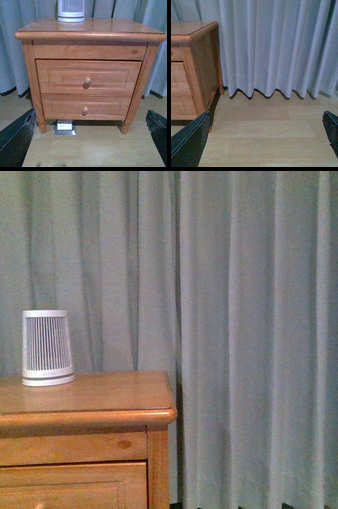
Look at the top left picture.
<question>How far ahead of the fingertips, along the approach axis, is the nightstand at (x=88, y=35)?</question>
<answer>33 centimetres.</answer>
